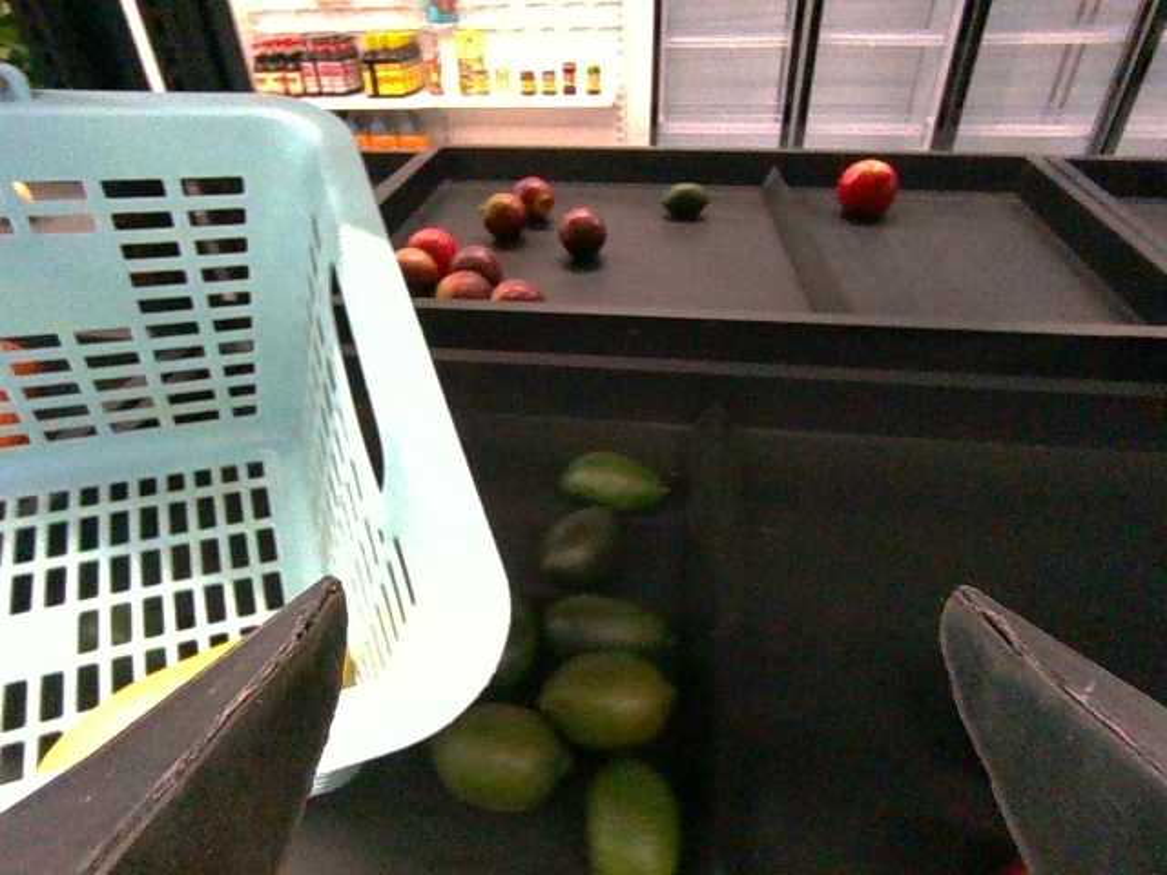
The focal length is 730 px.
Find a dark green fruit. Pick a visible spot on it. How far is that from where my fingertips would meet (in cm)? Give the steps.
Where the fingertips would meet: at (641, 609), depth: about 10.0 cm
Dark green fruit: at (688, 203), depth: about 123.6 cm
Ahead = object depth - fingertip depth = 123.6 - 10.0 = 113.6 cm
Right of the fingertips: about 17.0 cm
Down from the fingertips: about -43.7 cm
Distance = sqrt(ahead^2 + right^2 + down^2) = sqrt(113.6^2 + 17.0^2 + (-43.7)^2) = 122.9 cm
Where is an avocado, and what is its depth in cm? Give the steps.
Location: (606, 697)
Opposite edges: (538, 700), (675, 700)
Size in the image = 675 - 538 = 137 px
True size: about 8.9 cm
Depth = focal length * true size / size in the image = 730 * 8.9 / 137 = 47.4 cm
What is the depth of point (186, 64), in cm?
71.2
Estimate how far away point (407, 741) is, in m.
0.162
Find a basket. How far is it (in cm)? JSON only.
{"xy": [221, 329], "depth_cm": 36.8}
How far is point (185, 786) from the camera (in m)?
0.066
